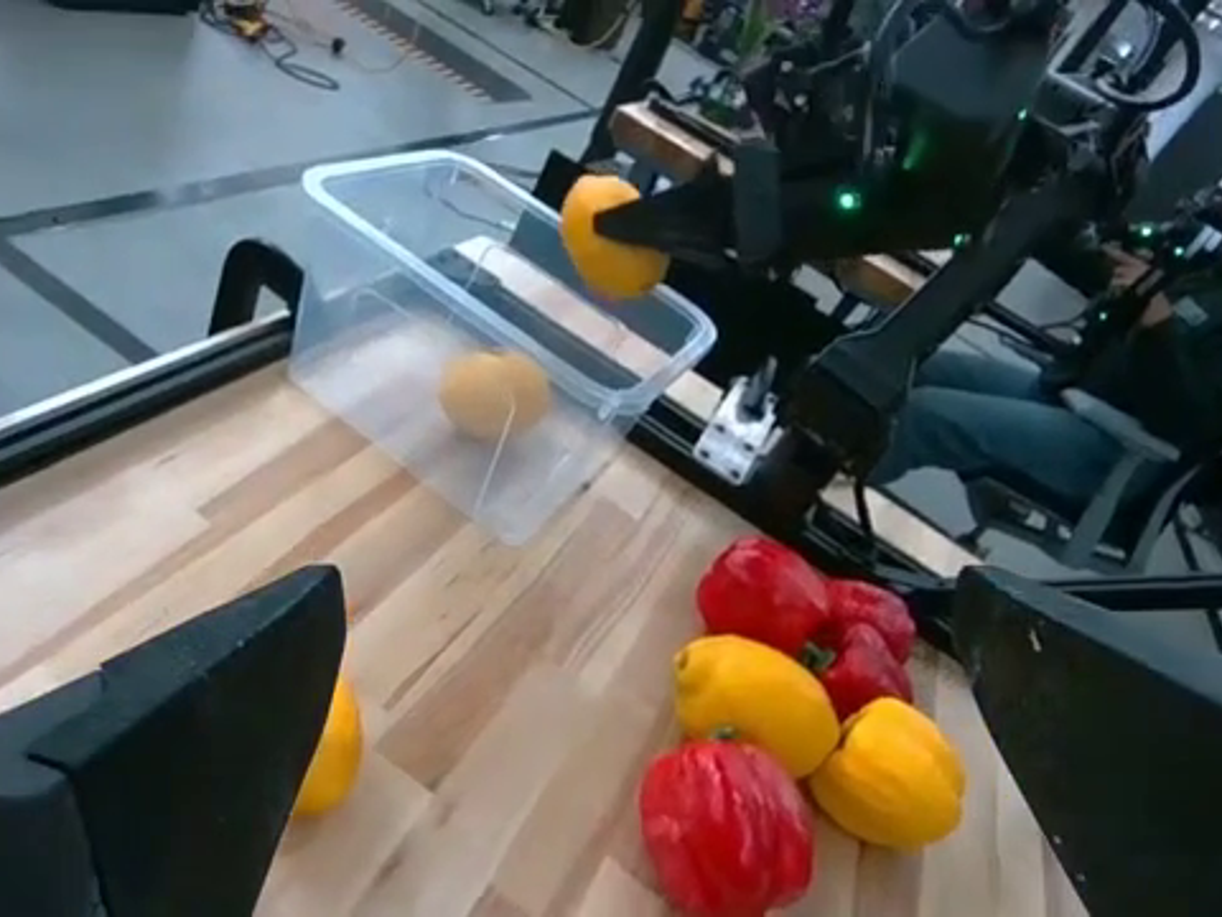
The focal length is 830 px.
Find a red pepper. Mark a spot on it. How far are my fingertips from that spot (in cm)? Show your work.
Where the fingertips would meet: pixel (659, 609), depth ≈ 11.0 cm
Red pepper: pixel (726, 829), depth ≈ 38.8 cm
Ahead = object depth − fingertip depth = 38.8 − 11.0 = 27.8 cm
Right of the fingertips ≈ 5.8 cm
Down from the fingertips ≈ 15.2 cm
Total distance = √(ahead² + right² + down²) = √(27.8² + 5.8² + 15.2²) = 32.2 cm
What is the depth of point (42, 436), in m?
0.441
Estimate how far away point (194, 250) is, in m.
2.073
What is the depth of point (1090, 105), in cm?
43.4
